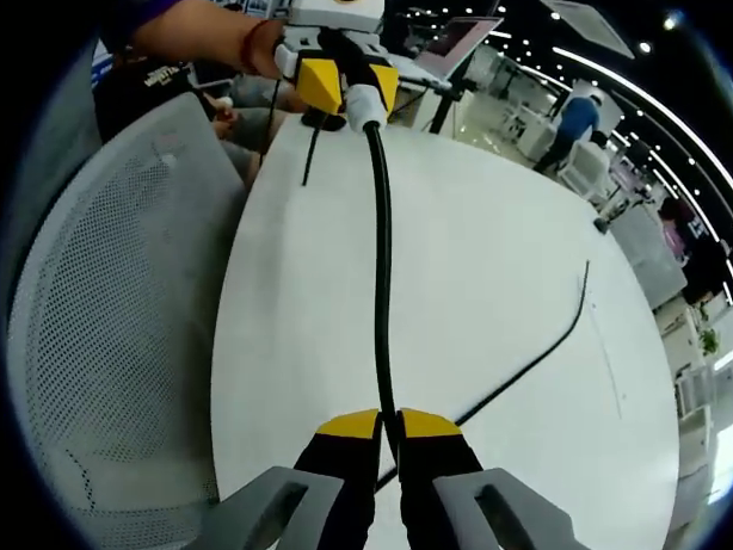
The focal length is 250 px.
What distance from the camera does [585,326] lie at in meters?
0.311

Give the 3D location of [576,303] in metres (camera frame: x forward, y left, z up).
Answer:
(0.337, -0.373, -0.045)

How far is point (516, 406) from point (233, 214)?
0.415 metres

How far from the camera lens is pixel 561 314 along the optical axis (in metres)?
0.311

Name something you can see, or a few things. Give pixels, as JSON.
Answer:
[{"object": "grey mesh chair", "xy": [105, 290]}]

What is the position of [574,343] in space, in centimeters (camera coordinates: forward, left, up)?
(28.4, -32.1, -10.0)

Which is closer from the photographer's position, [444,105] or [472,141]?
[444,105]

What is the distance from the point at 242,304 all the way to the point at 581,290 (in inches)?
21.97

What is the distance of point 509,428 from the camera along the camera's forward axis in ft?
0.646

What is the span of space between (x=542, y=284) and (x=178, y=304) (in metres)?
0.484

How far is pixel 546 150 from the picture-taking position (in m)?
2.829

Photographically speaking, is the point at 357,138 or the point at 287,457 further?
the point at 357,138

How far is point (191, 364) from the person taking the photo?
0.607 ft

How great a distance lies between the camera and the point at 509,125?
3255mm

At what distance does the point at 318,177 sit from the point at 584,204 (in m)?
1.021

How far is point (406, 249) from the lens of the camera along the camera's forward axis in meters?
0.305

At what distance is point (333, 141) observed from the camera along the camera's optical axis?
0.433 m

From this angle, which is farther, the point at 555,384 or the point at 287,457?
the point at 555,384
